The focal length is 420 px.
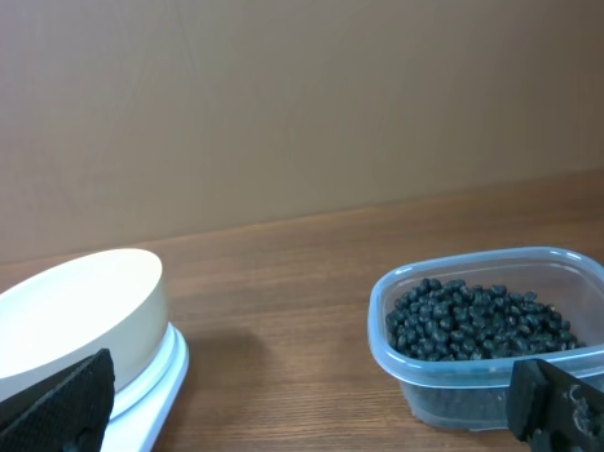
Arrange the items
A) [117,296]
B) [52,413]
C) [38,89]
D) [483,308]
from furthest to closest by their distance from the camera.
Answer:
[38,89]
[117,296]
[483,308]
[52,413]

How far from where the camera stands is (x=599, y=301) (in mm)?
267

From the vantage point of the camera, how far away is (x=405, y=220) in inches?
21.97

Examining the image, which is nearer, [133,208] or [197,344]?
[197,344]

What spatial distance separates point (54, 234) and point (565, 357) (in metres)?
0.761

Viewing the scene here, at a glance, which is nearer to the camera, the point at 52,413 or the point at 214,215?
the point at 52,413

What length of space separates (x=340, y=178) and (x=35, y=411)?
1.854ft

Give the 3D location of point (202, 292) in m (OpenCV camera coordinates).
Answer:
(-0.119, 0.080, 0.512)

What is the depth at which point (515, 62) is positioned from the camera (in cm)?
51.6

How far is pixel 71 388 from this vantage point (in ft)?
0.264

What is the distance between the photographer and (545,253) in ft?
0.984

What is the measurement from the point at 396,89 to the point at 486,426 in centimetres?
42.4

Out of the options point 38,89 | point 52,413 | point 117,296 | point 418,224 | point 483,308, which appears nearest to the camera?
point 52,413

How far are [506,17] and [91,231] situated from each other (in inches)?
27.29

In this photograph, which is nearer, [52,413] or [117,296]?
[52,413]

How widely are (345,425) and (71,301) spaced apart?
28.5 cm

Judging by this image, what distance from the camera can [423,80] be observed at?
0.541 metres

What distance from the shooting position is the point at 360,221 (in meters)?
0.585

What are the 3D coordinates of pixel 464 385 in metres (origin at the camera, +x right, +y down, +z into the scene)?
(0.090, 0.088, 0.226)

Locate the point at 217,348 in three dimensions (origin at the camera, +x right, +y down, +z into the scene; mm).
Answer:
(-81, 118, 408)

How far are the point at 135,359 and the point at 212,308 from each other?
6.26 inches

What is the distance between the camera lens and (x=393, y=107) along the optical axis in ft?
1.842

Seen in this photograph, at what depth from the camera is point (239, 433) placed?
1.029 ft
